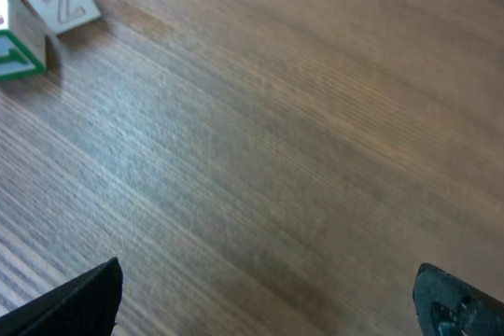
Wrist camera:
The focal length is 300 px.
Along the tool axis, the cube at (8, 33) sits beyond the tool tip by 8.9 cm.
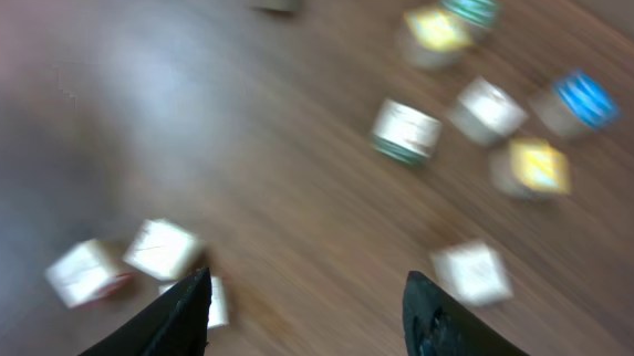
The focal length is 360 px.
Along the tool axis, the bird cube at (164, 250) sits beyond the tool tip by 10.8 cm.
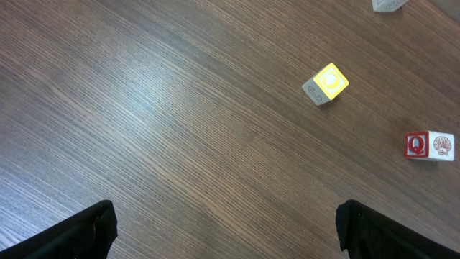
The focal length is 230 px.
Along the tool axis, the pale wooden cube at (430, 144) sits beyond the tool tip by 14.7 cm.
